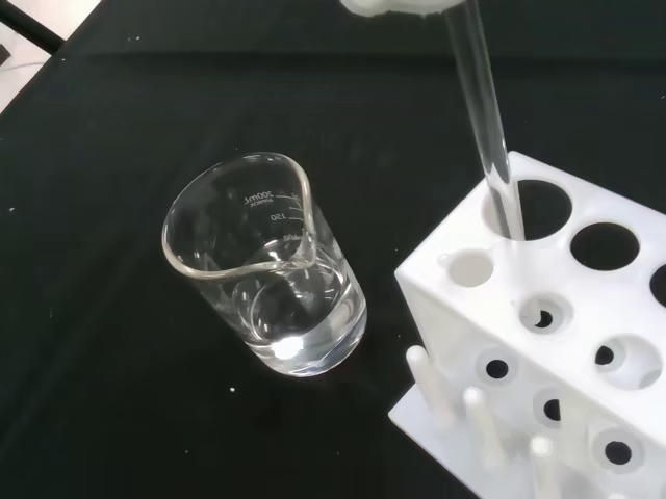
pixel (x=606, y=60) camera range ... 15 in
pixel (x=573, y=409) camera range ... 8 in
pixel (x=276, y=87) camera range ... 19 in
